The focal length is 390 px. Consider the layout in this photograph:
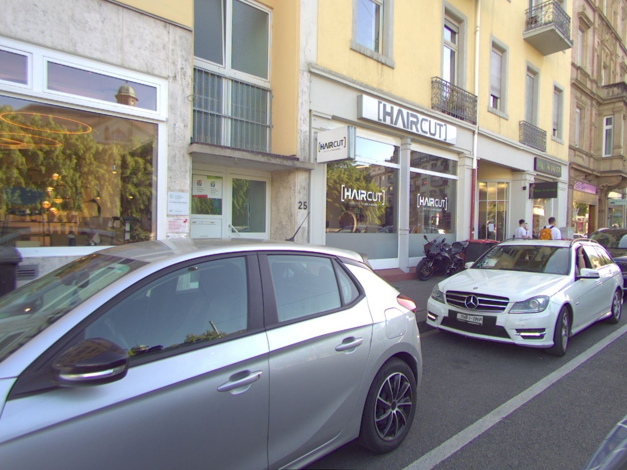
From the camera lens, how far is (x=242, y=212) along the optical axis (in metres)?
9.28

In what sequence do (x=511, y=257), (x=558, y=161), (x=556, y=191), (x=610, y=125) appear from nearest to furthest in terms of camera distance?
(x=511, y=257) < (x=556, y=191) < (x=558, y=161) < (x=610, y=125)

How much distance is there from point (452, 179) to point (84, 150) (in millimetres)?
10926

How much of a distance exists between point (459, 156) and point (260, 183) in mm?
6765

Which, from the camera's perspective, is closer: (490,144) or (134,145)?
(134,145)

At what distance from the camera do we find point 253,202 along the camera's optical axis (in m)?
8.95

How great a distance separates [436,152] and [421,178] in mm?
3868

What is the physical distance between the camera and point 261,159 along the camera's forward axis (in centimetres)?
709

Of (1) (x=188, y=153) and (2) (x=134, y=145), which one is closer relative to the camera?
(1) (x=188, y=153)

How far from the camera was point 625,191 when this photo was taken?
24705 millimetres

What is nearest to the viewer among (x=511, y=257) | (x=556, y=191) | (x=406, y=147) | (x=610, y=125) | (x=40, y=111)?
(x=40, y=111)

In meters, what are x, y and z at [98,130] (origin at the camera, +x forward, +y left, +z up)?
(9.54, 5.26, 2.46)

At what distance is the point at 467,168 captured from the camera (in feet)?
39.4

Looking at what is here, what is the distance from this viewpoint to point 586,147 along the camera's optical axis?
62.4 feet

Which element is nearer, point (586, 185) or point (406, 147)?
point (406, 147)

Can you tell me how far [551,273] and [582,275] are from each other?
55 centimetres

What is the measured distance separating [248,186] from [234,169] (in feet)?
4.43

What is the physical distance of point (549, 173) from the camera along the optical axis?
16362mm

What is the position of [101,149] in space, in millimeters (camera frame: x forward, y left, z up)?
(9663, 5261, 2043)

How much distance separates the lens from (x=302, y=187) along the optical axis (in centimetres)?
775

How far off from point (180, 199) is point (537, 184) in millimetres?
14039

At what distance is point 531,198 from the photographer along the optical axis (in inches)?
599

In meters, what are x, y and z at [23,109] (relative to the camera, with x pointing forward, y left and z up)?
(5.69, 4.23, 1.77)
